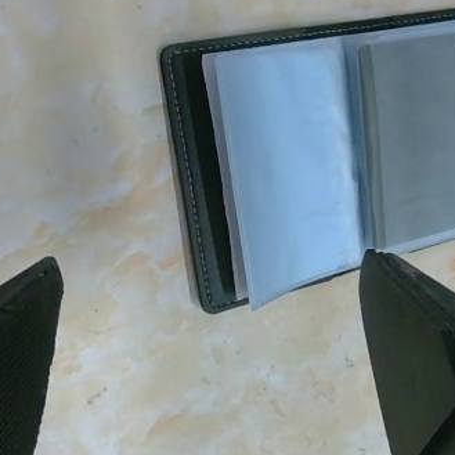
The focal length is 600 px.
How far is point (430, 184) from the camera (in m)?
0.26
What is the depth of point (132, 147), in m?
0.22
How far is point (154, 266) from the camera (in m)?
0.23
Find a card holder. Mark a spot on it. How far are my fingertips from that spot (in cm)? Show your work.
Where the fingertips would meet: pixel (220, 268), depth: about 14.9 cm
Card holder: pixel (383, 44), depth: about 23.9 cm
Ahead = object depth - fingertip depth = 23.9 - 14.9 = 9.0 cm
Right of the fingertips: about 6.6 cm
Down from the fingertips: about -7.8 cm
Total distance = sqrt(ahead^2 + right^2 + down^2) = sqrt(9.0^2 + 6.6^2 + (-7.8)^2) = 13.6 cm
